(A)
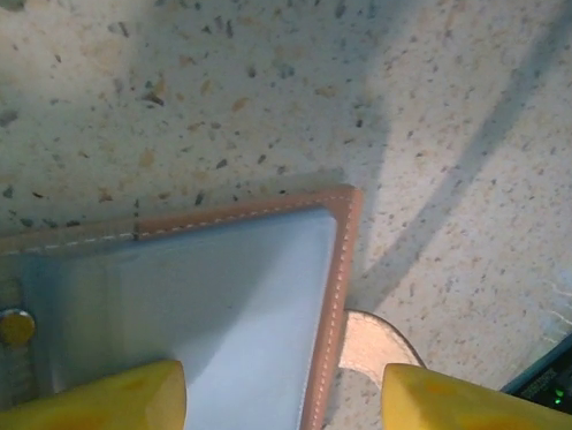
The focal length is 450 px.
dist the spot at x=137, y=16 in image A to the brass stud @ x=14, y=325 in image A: 2 inches
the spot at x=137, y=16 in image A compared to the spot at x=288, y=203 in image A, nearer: the spot at x=137, y=16 in image A
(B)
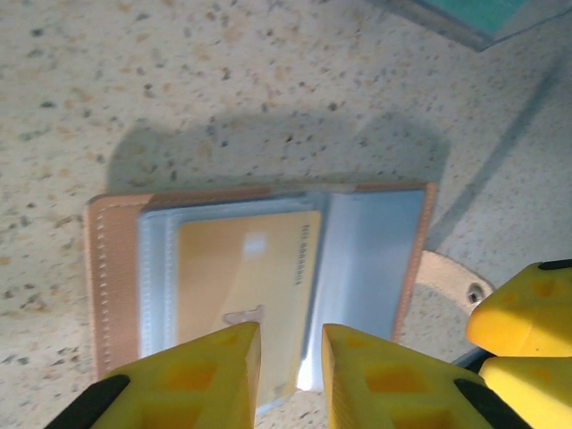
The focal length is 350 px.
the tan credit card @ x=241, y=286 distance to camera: 5 inches
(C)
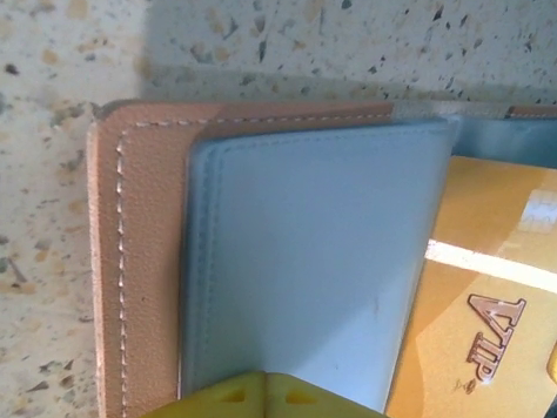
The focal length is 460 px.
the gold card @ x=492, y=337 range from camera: 5 inches
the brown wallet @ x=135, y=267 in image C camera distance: 3 inches
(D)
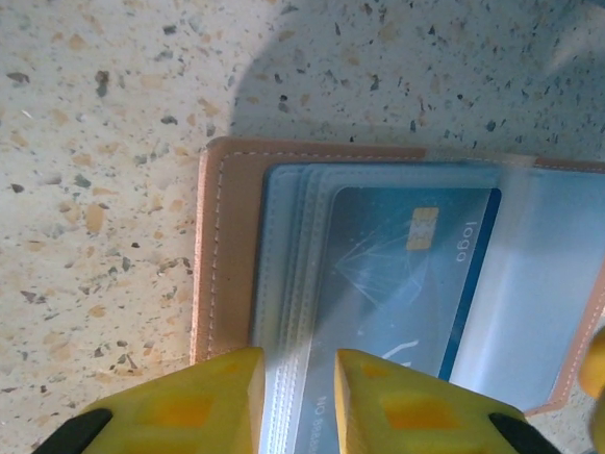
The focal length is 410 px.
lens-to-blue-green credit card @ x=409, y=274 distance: 4 inches
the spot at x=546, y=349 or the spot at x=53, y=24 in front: the spot at x=53, y=24
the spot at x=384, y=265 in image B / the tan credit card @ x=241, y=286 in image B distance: 3 inches
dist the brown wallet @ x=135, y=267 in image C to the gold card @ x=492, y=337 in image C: 4 inches
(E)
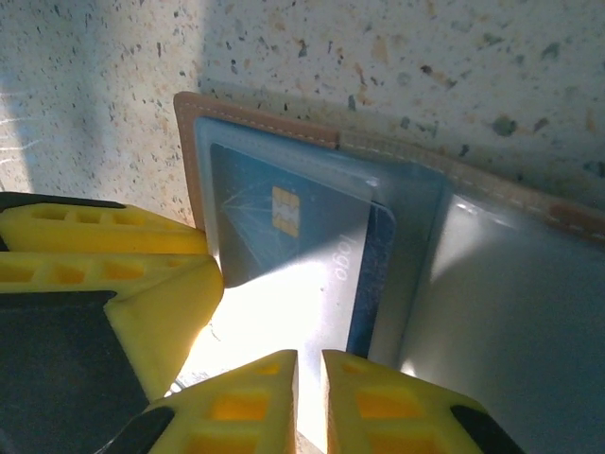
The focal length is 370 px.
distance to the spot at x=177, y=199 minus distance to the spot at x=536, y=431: 3 inches
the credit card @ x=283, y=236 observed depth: 4 inches
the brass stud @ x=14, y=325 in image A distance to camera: 3 inches
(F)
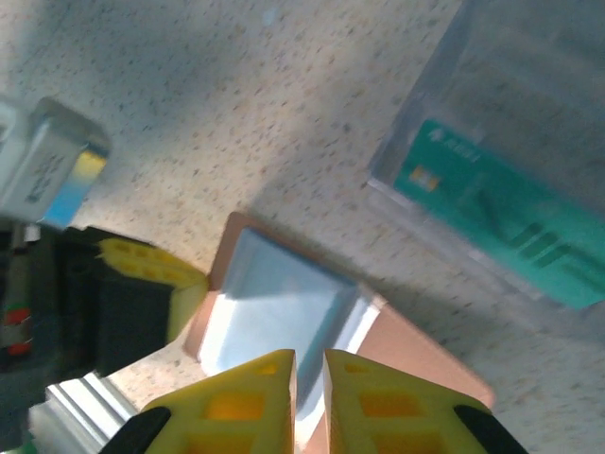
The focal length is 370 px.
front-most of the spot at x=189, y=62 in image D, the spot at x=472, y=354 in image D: the spot at x=189, y=62 in image D
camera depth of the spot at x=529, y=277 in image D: 5 inches
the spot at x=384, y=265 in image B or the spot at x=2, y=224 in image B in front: the spot at x=2, y=224 in image B
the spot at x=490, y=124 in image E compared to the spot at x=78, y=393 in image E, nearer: the spot at x=490, y=124 in image E
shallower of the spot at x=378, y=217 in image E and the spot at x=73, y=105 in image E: the spot at x=378, y=217 in image E
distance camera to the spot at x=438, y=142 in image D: 4 inches
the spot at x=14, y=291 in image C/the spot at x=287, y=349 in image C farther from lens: the spot at x=287, y=349 in image C
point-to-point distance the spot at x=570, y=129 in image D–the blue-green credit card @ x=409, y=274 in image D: 3 inches
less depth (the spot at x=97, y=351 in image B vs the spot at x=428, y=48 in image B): the spot at x=97, y=351 in image B
